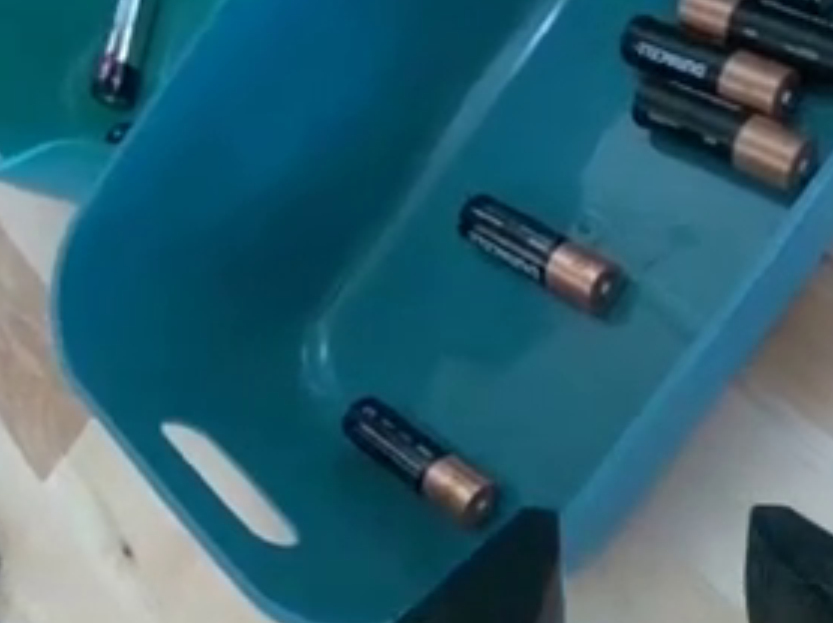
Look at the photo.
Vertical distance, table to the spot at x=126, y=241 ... 7.1 cm
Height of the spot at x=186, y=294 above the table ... 5.1 cm
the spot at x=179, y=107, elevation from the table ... 7.7 cm
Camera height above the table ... 22.5 cm
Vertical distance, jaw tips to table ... 12.1 cm
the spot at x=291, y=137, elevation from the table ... 4.8 cm
